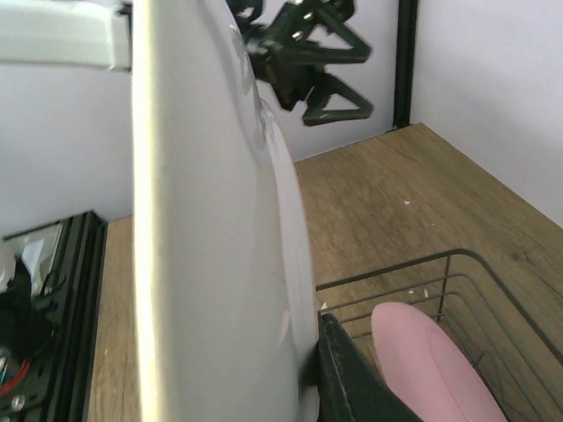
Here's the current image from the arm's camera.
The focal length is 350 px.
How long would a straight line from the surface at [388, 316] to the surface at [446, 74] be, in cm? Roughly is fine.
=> about 54cm
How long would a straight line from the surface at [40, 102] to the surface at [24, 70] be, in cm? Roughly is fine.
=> about 6cm
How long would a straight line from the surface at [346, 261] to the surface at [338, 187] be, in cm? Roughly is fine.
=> about 18cm
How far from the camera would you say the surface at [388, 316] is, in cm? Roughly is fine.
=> about 30cm
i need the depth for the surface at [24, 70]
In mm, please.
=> about 570mm
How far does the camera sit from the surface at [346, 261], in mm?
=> about 543mm
